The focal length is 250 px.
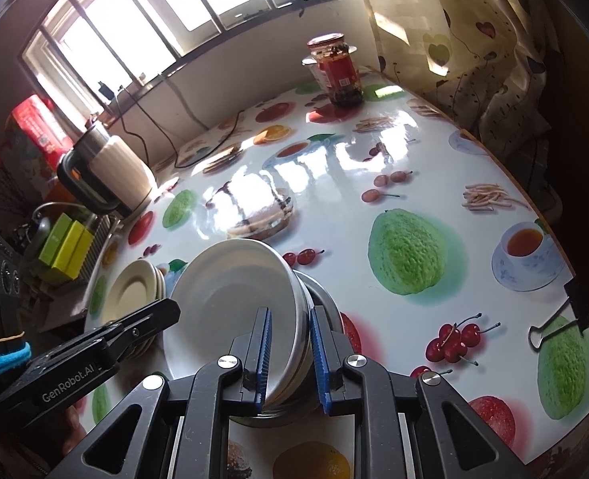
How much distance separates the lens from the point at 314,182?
305 mm

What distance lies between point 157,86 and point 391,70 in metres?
0.603

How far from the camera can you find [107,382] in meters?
0.251

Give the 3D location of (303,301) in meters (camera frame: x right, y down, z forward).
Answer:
(0.005, 0.032, 0.125)

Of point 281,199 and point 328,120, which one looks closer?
point 281,199

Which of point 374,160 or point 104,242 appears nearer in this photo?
point 374,160

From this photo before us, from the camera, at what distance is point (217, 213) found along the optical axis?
13.74 inches

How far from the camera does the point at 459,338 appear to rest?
147 millimetres

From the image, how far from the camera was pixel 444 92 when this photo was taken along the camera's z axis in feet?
1.270

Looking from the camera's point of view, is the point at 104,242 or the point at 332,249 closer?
the point at 332,249

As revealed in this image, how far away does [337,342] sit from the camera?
0.089m

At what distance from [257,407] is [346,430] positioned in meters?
0.131

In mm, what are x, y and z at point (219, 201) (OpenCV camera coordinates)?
(-116, -59, 365)

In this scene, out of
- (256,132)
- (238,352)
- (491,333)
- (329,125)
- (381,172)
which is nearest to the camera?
(238,352)

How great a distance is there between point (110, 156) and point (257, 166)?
0.337 m

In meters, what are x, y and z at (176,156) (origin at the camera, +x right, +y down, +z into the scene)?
(-0.326, -0.235, 0.599)

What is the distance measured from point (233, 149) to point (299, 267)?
1.063 feet

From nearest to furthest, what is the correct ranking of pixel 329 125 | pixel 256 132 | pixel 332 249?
pixel 332 249, pixel 329 125, pixel 256 132

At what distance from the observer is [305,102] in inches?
18.42

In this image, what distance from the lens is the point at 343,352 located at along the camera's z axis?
3.25 inches

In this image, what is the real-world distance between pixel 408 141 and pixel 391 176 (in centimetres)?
7.4

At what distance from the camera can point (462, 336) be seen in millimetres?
146

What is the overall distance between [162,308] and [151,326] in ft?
0.054
